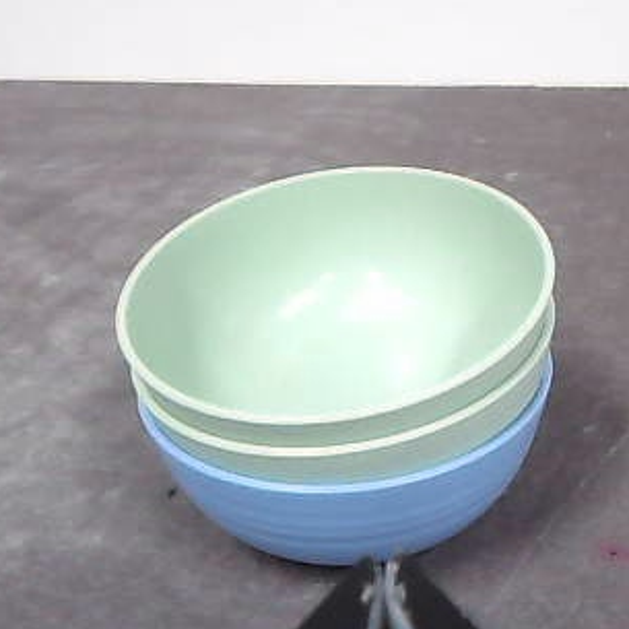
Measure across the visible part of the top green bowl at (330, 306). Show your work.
True size: about 12.9 cm
Opposite edges: (119, 347), (553, 265)
Size in the image = sqrt((553 - 119)^2 + (347 - 265)^2) = 442 px
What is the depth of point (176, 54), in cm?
77.6
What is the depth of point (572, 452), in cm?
34.8
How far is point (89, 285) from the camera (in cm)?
48.6
